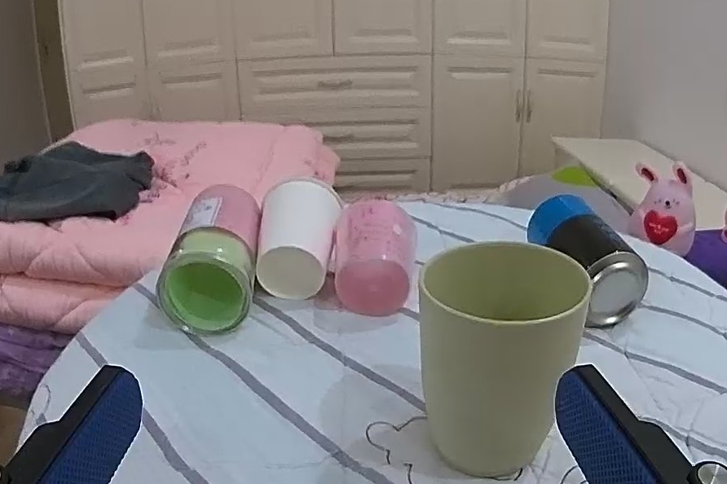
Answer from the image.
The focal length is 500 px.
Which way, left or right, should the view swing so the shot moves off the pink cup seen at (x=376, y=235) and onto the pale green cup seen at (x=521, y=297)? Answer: right
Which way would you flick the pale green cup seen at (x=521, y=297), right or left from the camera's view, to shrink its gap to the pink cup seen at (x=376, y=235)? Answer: left
